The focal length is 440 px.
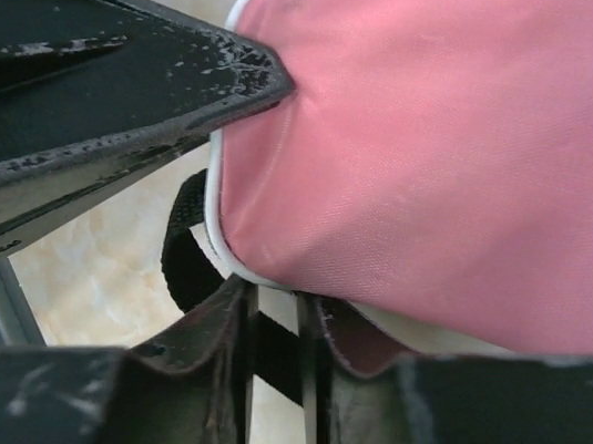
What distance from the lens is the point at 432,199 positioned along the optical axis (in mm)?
112

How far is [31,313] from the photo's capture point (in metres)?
0.204

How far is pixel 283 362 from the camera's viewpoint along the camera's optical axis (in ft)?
0.449

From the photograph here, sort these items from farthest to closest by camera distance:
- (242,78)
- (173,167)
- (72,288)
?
(72,288)
(173,167)
(242,78)

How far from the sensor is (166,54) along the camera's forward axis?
0.302 feet

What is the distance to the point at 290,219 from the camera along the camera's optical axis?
4.40 inches

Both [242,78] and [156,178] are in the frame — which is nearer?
[242,78]

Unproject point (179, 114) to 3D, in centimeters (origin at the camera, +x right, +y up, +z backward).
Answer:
(-2.5, 2.2, -8.9)

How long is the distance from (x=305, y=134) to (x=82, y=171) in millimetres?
58

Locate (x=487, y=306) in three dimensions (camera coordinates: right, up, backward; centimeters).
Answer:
(4.9, -2.2, -11.4)

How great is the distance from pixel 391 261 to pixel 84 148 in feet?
0.252

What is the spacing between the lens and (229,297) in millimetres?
106

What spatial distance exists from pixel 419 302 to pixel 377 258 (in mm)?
16

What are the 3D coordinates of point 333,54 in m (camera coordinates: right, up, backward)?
(0.010, 0.046, -0.117)

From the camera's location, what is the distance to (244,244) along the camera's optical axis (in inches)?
4.48

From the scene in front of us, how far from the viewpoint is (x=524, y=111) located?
0.108 m

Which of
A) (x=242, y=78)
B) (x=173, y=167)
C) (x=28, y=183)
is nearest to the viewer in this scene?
(x=28, y=183)

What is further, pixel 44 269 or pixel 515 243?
pixel 44 269

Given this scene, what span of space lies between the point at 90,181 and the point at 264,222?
43 mm

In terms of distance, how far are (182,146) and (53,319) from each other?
0.144 metres

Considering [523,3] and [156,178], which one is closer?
[523,3]

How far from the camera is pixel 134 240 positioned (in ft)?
0.586
